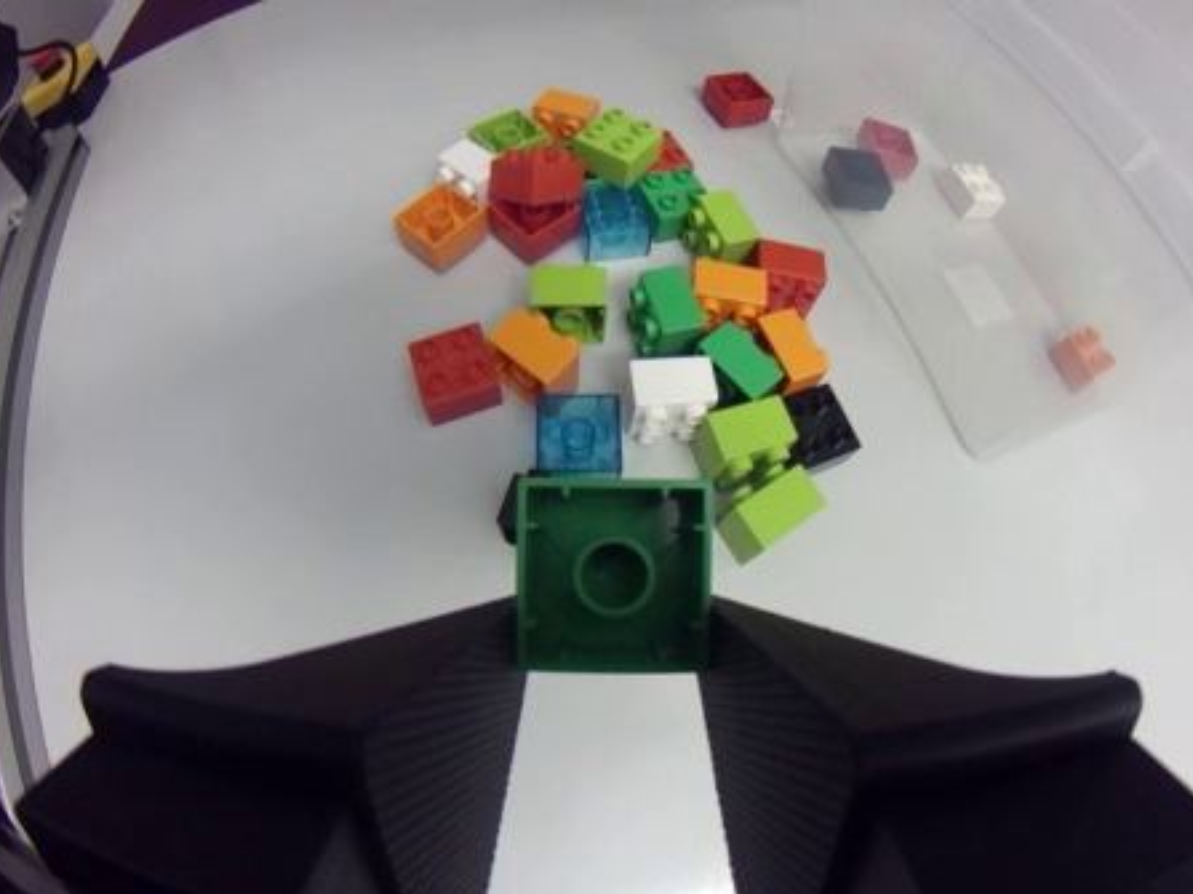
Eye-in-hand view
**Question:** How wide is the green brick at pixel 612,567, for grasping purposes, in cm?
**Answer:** About 3 centimetres

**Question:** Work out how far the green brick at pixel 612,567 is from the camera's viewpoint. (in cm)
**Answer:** About 10 centimetres

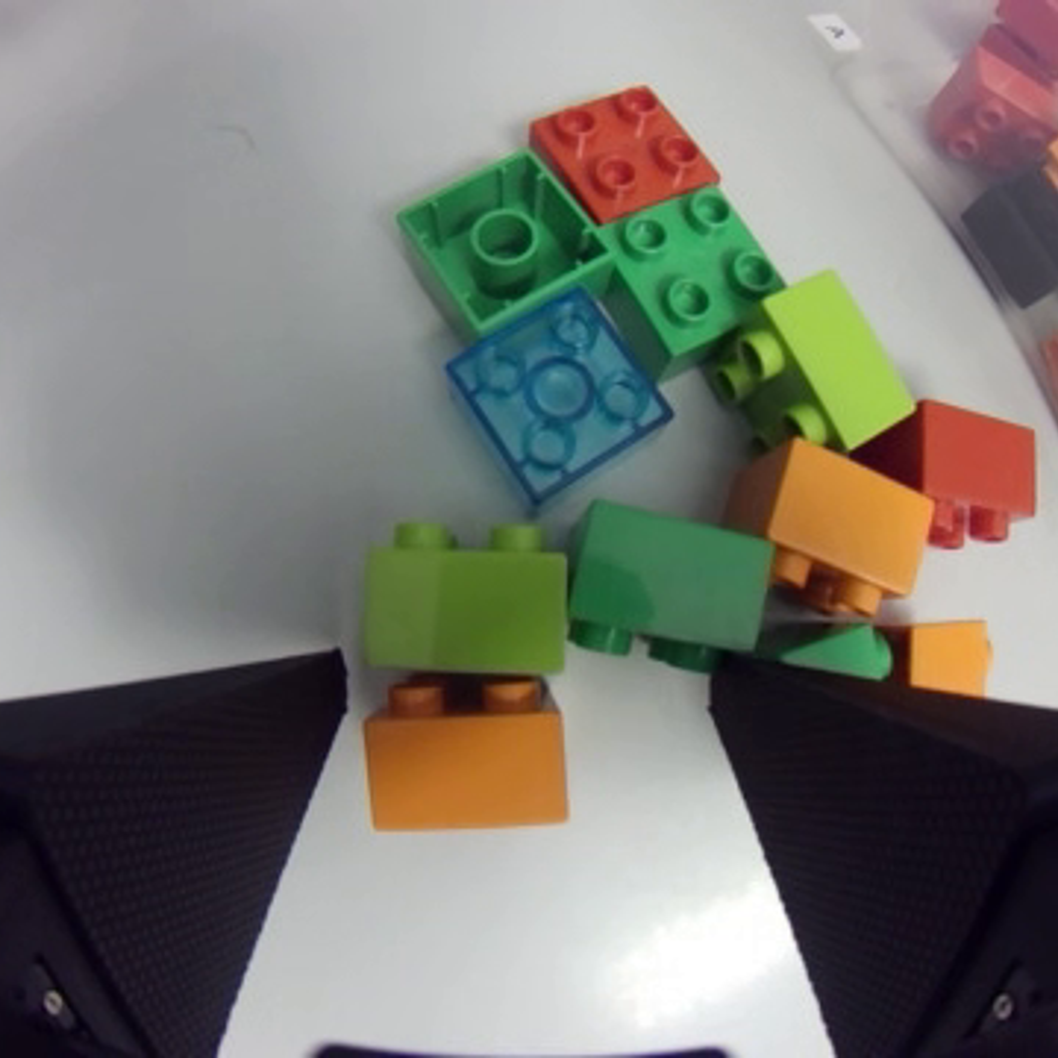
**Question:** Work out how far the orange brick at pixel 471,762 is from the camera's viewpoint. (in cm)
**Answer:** About 10 centimetres

